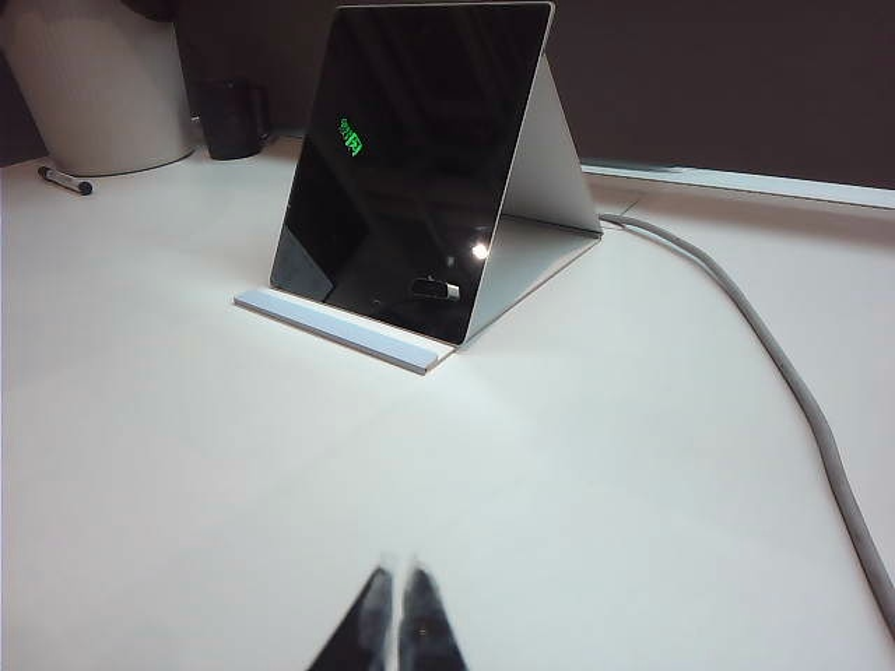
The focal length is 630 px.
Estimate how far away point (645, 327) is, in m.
0.443
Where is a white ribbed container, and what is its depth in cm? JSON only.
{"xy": [94, 66], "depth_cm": 79.4}
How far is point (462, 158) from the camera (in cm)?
43.7
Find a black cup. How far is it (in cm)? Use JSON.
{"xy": [234, 115], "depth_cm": 89.0}
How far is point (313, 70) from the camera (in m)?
0.911
